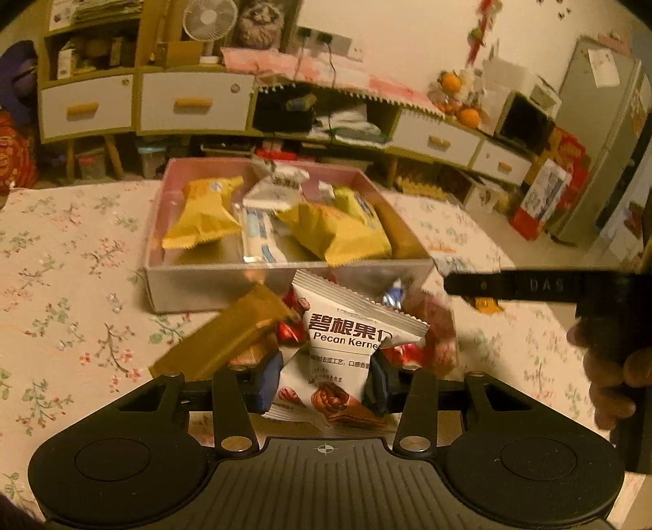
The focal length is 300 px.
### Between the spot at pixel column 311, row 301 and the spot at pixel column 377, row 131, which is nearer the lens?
the spot at pixel column 311, row 301

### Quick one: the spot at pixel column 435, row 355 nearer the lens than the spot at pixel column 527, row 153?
yes

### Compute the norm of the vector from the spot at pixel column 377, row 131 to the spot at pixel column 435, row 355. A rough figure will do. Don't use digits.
one hundred three centimetres

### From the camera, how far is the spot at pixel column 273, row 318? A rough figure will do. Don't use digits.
nineteen centimetres

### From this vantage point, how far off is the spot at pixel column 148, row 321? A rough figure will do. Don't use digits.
twenty-one centimetres

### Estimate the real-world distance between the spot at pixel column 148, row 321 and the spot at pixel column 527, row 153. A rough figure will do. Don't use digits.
one hundred seventy-eight centimetres

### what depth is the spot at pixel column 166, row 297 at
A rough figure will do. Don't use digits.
twenty centimetres

